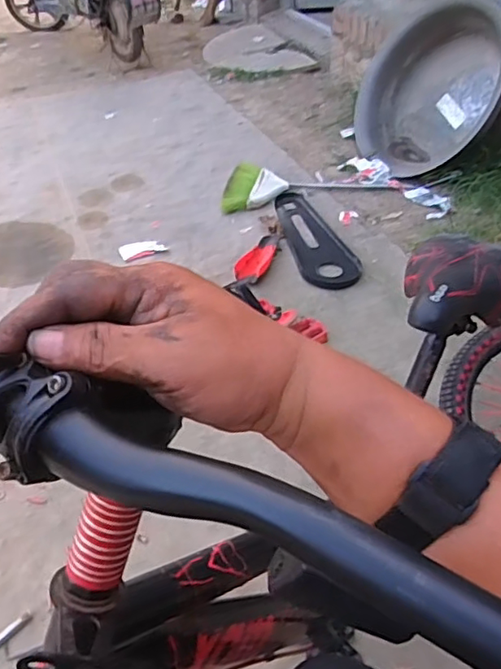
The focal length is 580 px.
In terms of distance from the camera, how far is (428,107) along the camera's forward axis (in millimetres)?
2182

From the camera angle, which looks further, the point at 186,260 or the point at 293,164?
the point at 293,164

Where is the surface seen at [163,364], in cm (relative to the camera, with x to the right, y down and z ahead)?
(-3.6, 1.2, 23.7)

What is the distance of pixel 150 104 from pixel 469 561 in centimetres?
267.6

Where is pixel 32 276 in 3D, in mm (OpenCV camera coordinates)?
(-652, -174, 1717)

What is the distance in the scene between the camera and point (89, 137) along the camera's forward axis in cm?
239.6

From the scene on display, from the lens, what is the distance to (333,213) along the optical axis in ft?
5.957

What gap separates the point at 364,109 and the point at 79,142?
3.799 feet

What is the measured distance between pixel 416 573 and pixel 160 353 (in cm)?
12.4

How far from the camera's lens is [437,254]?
71.5 centimetres

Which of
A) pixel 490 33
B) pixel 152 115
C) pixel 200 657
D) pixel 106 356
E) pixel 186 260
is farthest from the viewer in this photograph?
pixel 152 115

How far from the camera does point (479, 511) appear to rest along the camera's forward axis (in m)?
0.238

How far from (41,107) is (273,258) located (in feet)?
5.121

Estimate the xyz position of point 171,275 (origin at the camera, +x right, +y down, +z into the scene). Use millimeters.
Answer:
(-36, -27, 262)

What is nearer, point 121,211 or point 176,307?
point 176,307

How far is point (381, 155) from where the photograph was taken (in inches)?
84.50

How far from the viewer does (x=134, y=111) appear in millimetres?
2562

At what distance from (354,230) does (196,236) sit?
1.583ft

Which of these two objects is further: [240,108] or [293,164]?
[240,108]

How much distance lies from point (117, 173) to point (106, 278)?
2.018 metres

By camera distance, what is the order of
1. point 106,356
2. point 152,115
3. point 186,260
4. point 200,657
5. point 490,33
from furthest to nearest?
point 152,115
point 490,33
point 186,260
point 200,657
point 106,356

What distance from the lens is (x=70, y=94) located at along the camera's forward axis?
264.7 centimetres

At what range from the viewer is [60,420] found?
236 mm
